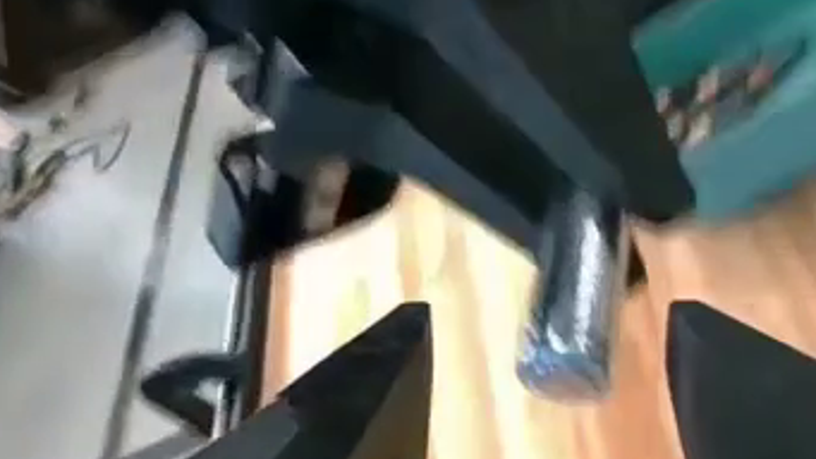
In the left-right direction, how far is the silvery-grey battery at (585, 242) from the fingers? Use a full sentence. Compared with the fingertips, the silvery-grey battery at (585, 242) sits off to the side by 0.5 centimeters right.
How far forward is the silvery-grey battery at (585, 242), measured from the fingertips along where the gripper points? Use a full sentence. Along where the gripper points, the separation between its tips and the silvery-grey battery at (585, 242) is 1.6 centimeters.
